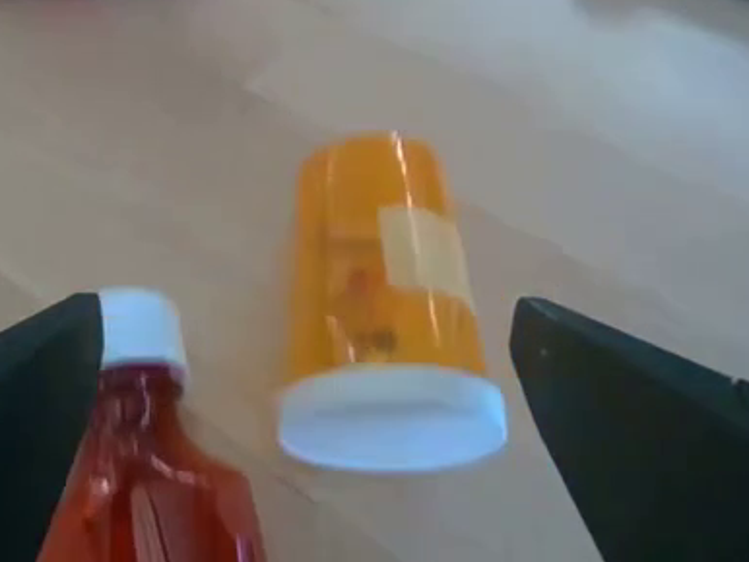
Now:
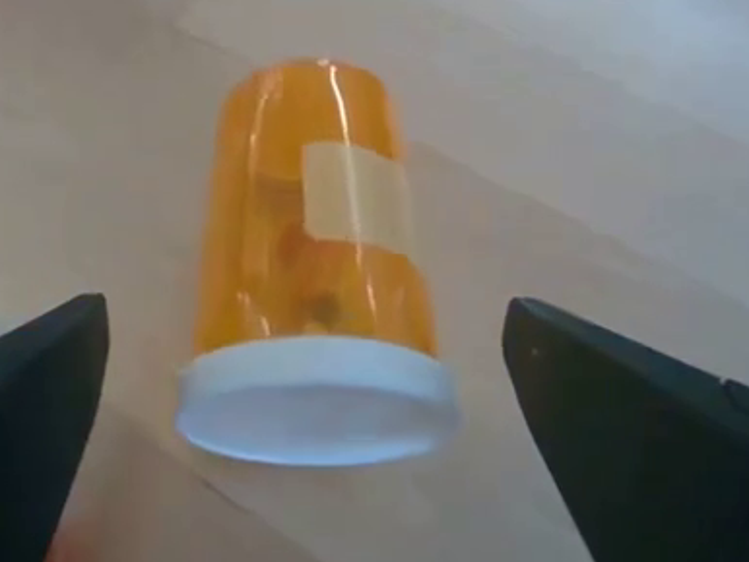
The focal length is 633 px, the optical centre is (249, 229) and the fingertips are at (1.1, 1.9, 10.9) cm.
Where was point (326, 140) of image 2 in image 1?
[395, 204]
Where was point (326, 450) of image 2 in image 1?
[401, 458]
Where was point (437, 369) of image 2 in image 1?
[488, 388]
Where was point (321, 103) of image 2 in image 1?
[391, 173]
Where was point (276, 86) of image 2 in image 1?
[351, 156]
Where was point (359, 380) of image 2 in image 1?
[431, 399]
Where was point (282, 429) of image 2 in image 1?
[366, 440]
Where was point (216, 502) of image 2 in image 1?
[307, 506]
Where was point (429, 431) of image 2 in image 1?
[484, 441]
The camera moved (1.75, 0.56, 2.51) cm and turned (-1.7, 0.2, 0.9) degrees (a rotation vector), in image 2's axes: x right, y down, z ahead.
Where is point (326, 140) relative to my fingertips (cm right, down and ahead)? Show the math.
In image 1: (395, 204)
Lens distortion: small
Without the rotation = (395, 204) rotated by (1.7, -0.2, -0.9) degrees = (392, 183)
Disparity in x = 392 - 326 = 66 px
Pixels from centre = 392 - 249 = 143 px
Depth = (focal length * move right - pixels from centre * move ahead) / disparity = (633 * 1.75 - 143 * 2.51) / 66 = (1107.75 - 358.93) / 66 = 748.82 / 66 = 11.3 cm
Right of the camera = (x - centre x) * depth / focal length = (326 - 249) * 11.3 / 633 = 1.4 cm
Down from the camera = (y - centre y) * depth / focal length = (140 - 229) * 11.3 / 633 = -1.6 cm
From the fingertips = (right, down, depth) - fingertips = (1.4, -1.6, 11.3) - (1.1, 1.9, 10.9) = (0.3, -3.5, 0.4) cm
Between the fingers? no
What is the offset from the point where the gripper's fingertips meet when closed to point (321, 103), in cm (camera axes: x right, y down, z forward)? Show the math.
In image 1: (391, 173)
Lens distortion: small
Without the rotation = (391, 173) rotated by (1.7, -0.2, -0.9) degrees = (388, 152)
Disparity in x = 388 - 321 = 67 px
Pixels from centre = 388 - 249 = 139 px
Depth = (focal length * move right - pixels from centre * move ahead) / disparity = (633 * 1.75 - 139 * 2.51) / 67 = (1107.75 - 348.89) / 67 = 758.86 / 67 = 11.3 cm
Right of the camera = (x - centre x) * depth / focal length = (321 - 249) * 11.3 / 633 = 1.3 cm
Down from the camera = (y - centre y) * depth / focal length = (103 - 229) * 11.3 / 633 = -2.2 cm
From the fingertips = (right, down, depth) - fingertips = (1.3, -2.2, 11.3) - (1.1, 1.9, 10.9) = (0.2, -4.1, 0.4) cm
Between the fingers? no
